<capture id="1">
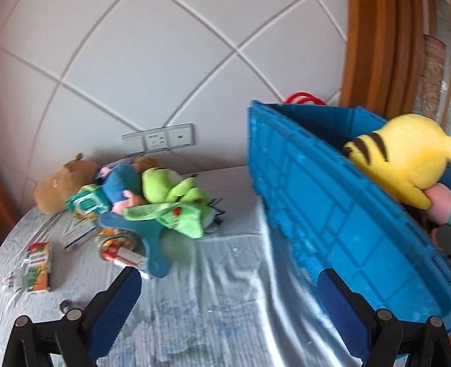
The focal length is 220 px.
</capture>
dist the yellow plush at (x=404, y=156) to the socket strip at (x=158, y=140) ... 71.5 centimetres
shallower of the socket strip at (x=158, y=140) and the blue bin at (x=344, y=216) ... the blue bin
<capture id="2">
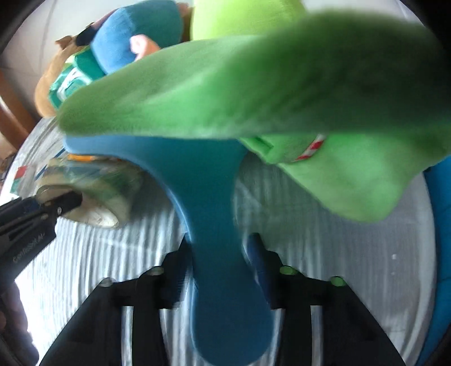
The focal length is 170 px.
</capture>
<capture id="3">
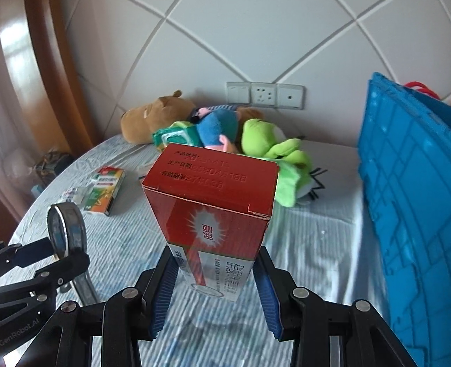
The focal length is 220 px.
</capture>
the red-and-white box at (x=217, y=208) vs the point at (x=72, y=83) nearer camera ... the red-and-white box at (x=217, y=208)
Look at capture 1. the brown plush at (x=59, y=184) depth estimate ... 55.1 centimetres
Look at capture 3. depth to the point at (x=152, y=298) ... 6.9 centimetres
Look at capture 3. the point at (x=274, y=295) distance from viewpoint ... 7.3 centimetres
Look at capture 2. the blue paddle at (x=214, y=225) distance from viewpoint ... 11.5 centimetres
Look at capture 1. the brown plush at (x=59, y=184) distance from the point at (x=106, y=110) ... 28.8 centimetres
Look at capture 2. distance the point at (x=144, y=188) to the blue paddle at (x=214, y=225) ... 8.0 centimetres
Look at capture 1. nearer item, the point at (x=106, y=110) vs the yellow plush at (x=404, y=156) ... the yellow plush at (x=404, y=156)
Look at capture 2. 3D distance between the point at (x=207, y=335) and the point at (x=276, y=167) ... 14.6 centimetres
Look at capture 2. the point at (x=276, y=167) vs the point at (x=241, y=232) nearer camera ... the point at (x=241, y=232)
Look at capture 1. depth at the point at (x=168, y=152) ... 77.6 centimetres
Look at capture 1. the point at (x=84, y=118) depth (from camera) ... 60.9 centimetres
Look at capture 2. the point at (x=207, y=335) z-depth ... 8.6 centimetres
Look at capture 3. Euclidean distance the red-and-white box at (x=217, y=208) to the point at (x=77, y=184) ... 74.9 centimetres
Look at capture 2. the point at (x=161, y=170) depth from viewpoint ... 11.2 centimetres
